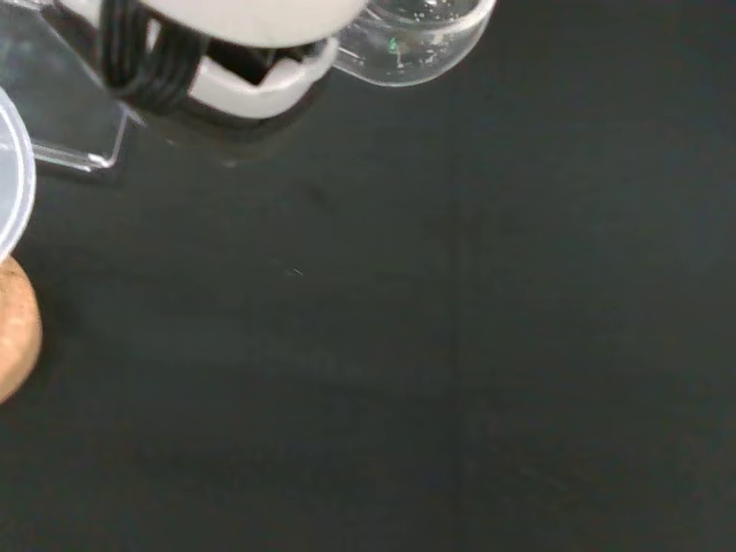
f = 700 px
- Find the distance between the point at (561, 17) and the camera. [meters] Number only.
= 0.557
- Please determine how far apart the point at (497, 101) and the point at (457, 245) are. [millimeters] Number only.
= 125
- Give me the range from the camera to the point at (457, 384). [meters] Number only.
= 0.404
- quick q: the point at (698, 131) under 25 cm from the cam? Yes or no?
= no
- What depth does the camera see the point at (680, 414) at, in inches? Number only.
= 17.6
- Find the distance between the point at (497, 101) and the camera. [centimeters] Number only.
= 49.9
